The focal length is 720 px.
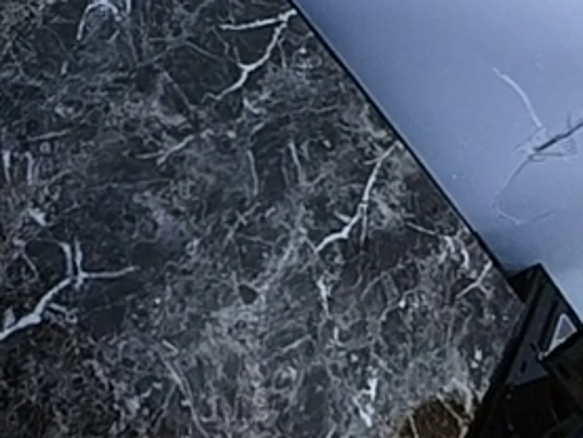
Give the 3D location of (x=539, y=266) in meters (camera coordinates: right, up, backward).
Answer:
(0.296, -0.060, -0.831)

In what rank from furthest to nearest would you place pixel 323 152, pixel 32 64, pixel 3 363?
pixel 323 152 → pixel 32 64 → pixel 3 363

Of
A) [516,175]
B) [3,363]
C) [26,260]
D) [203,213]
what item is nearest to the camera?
[3,363]

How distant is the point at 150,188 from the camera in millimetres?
526

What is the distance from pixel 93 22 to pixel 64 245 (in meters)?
0.198

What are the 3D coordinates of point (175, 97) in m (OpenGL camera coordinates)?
(-0.094, 0.098, -0.578)

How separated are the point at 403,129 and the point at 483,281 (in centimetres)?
20.2

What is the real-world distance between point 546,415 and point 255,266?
312 millimetres

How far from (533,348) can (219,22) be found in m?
0.472

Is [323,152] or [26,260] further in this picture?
[323,152]

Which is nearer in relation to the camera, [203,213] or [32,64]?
[32,64]

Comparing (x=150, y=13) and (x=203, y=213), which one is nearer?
(x=203, y=213)

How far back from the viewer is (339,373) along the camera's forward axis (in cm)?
57.0

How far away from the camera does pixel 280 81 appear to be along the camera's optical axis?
0.669 m

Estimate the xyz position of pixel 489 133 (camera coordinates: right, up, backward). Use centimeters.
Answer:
(22.0, 9.2, -78.1)

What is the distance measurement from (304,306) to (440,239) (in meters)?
0.216

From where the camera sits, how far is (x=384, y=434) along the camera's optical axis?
0.572m

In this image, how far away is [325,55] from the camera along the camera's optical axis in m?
0.732

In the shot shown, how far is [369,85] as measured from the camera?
2.691 ft

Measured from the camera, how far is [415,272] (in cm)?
68.0

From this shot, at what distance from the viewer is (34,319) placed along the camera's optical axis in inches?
16.84

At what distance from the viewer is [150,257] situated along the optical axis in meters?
0.501

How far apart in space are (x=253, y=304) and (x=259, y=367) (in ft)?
0.160
